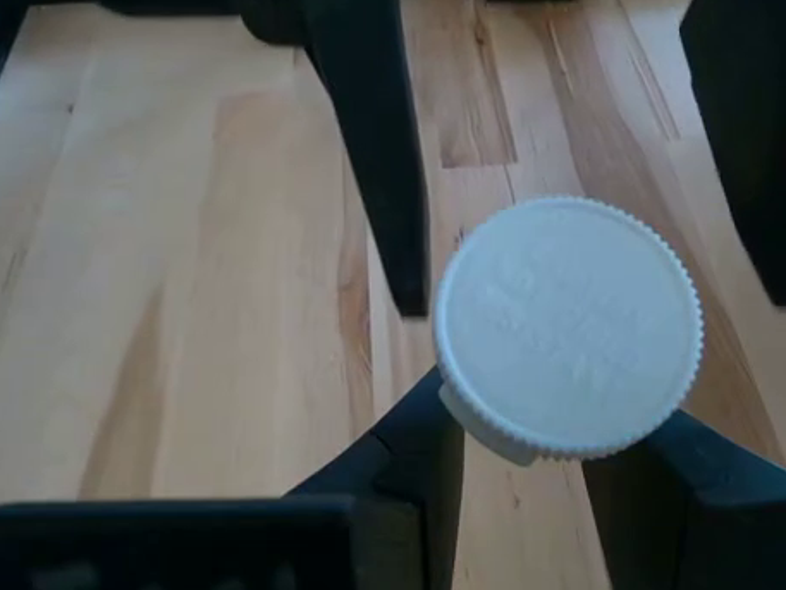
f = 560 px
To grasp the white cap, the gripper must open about 1 inch.
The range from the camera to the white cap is 2 inches.
